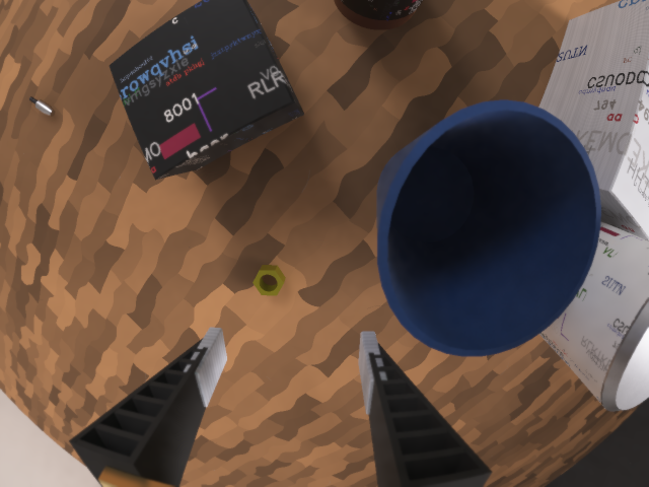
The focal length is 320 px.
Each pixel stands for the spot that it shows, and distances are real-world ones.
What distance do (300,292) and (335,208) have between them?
0.182ft

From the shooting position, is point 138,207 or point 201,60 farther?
point 138,207

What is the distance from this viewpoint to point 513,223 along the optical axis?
0.432ft

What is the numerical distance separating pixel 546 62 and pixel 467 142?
0.10m

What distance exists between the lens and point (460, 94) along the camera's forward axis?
0.498ft

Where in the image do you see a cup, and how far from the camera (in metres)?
[487, 227], 0.151 metres

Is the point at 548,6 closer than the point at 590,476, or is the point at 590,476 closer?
the point at 548,6

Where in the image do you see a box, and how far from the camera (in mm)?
(203,86), 108 mm

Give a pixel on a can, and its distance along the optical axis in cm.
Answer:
(609, 323), 7.2 cm

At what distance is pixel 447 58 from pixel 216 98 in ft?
0.41

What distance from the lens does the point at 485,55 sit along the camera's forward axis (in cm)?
14.3

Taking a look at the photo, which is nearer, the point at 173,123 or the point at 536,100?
the point at 173,123

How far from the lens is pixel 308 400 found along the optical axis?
0.22 metres

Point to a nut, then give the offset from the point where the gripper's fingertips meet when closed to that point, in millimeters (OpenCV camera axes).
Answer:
(265, 286), offset (-21, -20, 51)

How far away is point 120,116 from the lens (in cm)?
15.6

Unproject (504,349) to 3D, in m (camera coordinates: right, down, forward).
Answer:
(0.066, 0.039, 0.098)

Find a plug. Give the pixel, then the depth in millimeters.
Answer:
(43,107), 144 millimeters

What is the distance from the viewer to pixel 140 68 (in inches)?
4.11

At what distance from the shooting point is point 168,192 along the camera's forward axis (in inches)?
6.75

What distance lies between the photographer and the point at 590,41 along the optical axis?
0.11 m

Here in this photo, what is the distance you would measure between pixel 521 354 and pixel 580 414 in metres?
0.18

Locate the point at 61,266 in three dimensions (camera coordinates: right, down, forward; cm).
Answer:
(-20.9, 1.8, 18.9)
